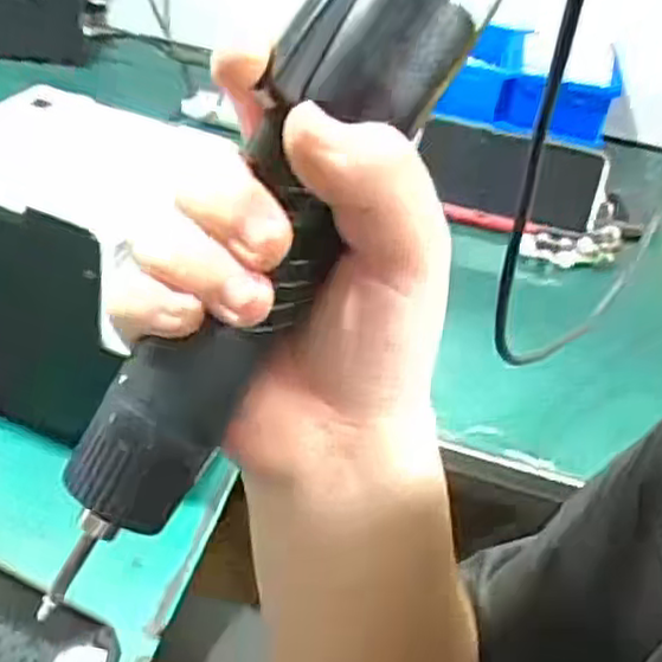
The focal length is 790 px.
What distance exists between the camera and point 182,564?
1.244 feet

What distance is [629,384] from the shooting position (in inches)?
23.31

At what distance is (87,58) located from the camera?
0.96 meters

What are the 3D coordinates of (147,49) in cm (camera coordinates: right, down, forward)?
(-21.3, -31.8, 92.2)

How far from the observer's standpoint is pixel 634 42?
736 millimetres

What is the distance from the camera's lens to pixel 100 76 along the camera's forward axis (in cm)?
96.9

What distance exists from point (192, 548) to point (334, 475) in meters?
0.18

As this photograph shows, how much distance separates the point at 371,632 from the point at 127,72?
843 millimetres

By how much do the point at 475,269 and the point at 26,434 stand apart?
40.9 cm

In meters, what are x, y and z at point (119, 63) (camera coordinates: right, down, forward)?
(-0.253, -0.311, 0.944)

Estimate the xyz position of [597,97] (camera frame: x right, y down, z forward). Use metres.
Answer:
(0.231, -0.203, 0.763)

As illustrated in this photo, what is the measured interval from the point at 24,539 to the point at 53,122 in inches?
9.58

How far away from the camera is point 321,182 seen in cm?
19.5

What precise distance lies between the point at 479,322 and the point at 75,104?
0.39 meters

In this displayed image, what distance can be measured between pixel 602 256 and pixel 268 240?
0.57 meters

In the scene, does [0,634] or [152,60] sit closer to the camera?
[0,634]

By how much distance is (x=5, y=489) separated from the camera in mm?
440

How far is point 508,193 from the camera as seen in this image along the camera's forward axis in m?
0.79

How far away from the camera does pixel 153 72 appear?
0.96m
